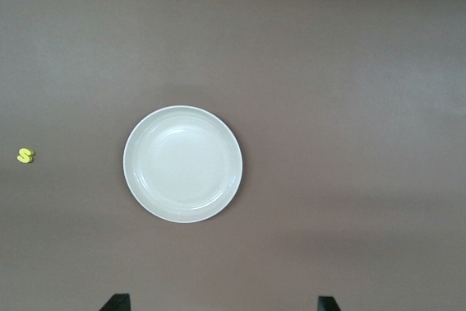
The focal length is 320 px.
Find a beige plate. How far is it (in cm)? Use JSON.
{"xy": [182, 164], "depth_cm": 55.2}
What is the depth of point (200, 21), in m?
0.507
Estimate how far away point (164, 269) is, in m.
0.597
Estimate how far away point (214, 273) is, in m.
0.601
